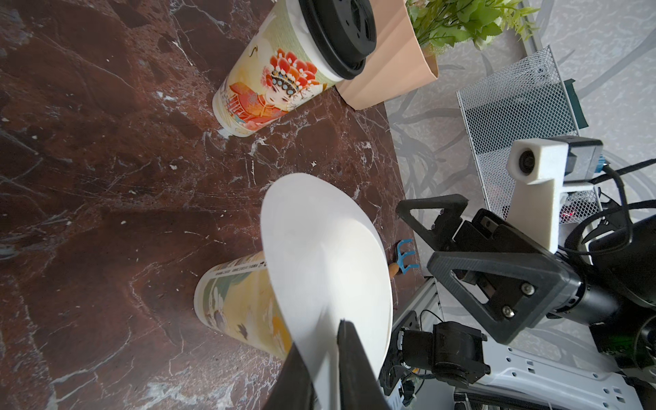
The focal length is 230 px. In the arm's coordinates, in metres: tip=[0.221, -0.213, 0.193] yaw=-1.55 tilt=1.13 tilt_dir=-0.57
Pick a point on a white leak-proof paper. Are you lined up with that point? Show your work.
White leak-proof paper: at (311, 291)
Going straight down, the gripper lands at: (168, 317)
Gap right in the image ≈ -0.015 m, ignoring height (the point only appears right of the landing spot because of the viewpoint)
Gap up in the image ≈ 0.015 m
Image right, in the arm's axes = (cos(yaw), sin(yaw)) = (cos(-1.55), sin(-1.55)) = (0.021, -1.000)
Image up, in the arm's axes = (-sin(yaw), cos(yaw)) = (1.000, 0.021)
Move = gap right × image right + gap up × image up = -0.015 × (0.021, -1.000) + 0.015 × (1.000, 0.021) = (0.015, 0.015) m
New position = tip + move = (0.221, -0.213) + (0.015, 0.015) = (0.236, -0.198) m
Distance to move = √(0.015² + 0.015²) = 0.021 m
Lined up (within 0.02 m)? 0.021 ≥ 0.02, so no
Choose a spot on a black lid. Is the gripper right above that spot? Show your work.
Black lid: at (340, 23)
Going straight down, the gripper lands at: (168, 317)
Gap right in the image ≈ 0.009 m
Gap up in the image ≈ 0.188 m
Image right, in the arm's axes = (cos(yaw), sin(yaw)) = (cos(-1.55), sin(-1.55)) = (0.021, -1.000)
Image up, in the arm's axes = (-sin(yaw), cos(yaw)) = (1.000, 0.021)
Move = gap right × image right + gap up × image up = 0.009 × (0.021, -1.000) + 0.188 × (1.000, 0.021) = (0.188, -0.005) m
New position = tip + move = (0.221, -0.213) + (0.188, -0.005) = (0.409, -0.218) m
Distance to move = √(0.188² + (-0.005)²) = 0.188 m
Lined up (within 0.02 m)? 0.188 ≥ 0.02, so no
